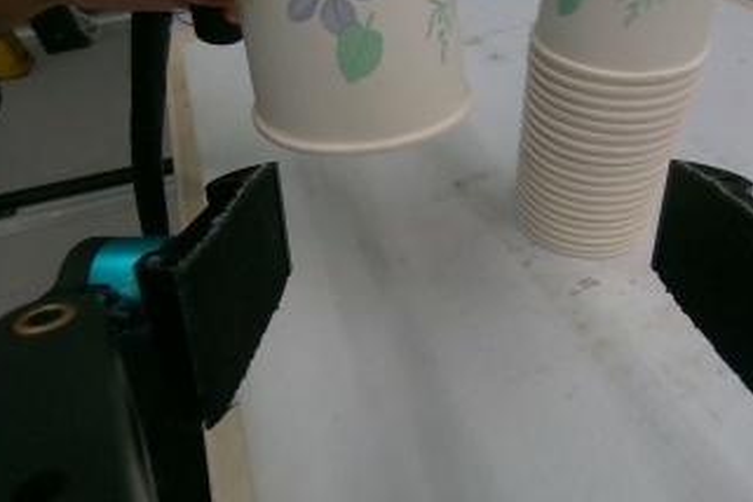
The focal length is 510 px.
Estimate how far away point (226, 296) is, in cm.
8.1
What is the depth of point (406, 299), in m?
0.239
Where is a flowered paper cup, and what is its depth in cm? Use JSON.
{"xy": [346, 1], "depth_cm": 12.6}
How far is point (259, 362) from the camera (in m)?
0.218
